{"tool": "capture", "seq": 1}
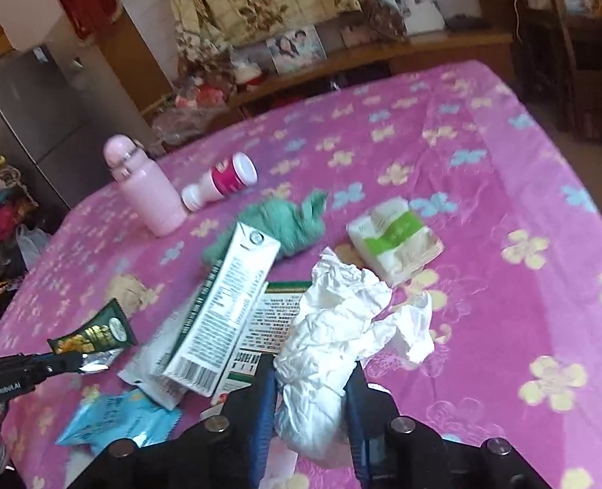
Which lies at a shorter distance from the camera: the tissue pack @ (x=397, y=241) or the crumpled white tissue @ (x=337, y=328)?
The crumpled white tissue.
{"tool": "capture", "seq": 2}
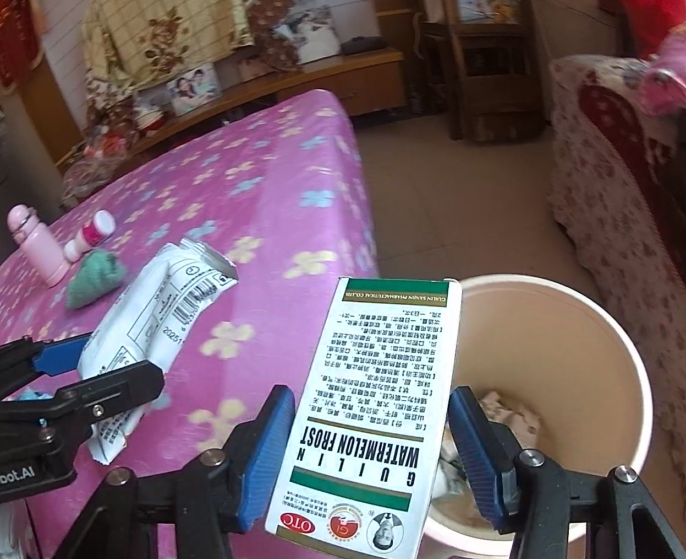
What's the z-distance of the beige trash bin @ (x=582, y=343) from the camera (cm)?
28.7 centimeters.
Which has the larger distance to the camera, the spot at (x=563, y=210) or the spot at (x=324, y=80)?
The spot at (x=324, y=80).
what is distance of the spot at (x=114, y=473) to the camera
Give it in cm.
6.3 centimeters.
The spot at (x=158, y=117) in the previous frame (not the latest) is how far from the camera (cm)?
151.3 centimeters.
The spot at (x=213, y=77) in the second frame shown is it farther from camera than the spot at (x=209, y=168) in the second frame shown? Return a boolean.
True
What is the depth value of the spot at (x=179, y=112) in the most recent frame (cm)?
139.3 centimeters.
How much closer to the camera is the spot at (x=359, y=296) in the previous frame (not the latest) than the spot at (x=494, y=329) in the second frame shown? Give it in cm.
24.4 centimeters.
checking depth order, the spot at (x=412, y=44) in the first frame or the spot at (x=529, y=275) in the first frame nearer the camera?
The spot at (x=529, y=275) in the first frame.
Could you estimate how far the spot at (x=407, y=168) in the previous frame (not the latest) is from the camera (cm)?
33.7 centimeters.
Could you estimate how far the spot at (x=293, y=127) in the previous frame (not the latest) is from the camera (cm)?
58.7 centimeters.
